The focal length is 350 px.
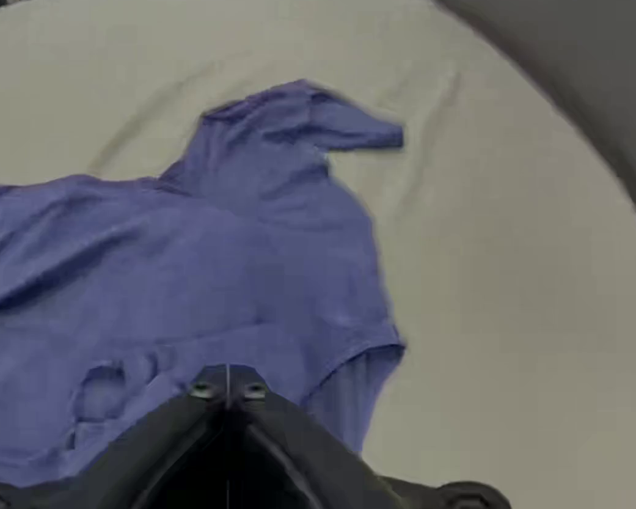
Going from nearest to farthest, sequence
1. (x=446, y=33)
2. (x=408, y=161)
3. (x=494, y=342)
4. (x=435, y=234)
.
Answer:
(x=494, y=342) < (x=435, y=234) < (x=408, y=161) < (x=446, y=33)

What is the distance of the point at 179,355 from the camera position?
0.225m

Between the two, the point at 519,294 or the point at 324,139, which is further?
the point at 324,139

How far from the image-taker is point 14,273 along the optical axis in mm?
220

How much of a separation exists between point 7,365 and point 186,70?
467 mm

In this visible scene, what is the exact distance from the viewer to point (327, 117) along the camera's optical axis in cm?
40.2

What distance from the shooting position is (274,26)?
1.982 ft

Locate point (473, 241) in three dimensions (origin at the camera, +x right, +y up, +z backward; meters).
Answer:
(0.163, 0.010, -0.345)

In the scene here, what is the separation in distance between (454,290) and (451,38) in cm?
75.3

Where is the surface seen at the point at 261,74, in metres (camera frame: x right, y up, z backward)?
(-0.074, 0.267, -0.468)

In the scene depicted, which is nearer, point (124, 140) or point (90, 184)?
point (90, 184)

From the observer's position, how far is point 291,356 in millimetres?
244

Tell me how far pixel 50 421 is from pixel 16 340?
0.249ft

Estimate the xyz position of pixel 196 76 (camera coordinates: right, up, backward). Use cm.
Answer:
(-17.0, 26.4, -44.4)

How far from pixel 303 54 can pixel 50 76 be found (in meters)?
0.450

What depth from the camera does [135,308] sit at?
237 mm

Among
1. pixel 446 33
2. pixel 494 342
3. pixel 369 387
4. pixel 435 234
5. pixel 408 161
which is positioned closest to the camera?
pixel 369 387

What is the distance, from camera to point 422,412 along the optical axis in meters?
0.241

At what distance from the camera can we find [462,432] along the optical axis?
0.773 feet

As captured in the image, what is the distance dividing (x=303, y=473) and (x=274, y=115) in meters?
0.366

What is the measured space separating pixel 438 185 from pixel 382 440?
0.899 ft

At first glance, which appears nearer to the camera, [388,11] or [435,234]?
[435,234]

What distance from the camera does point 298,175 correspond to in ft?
1.110
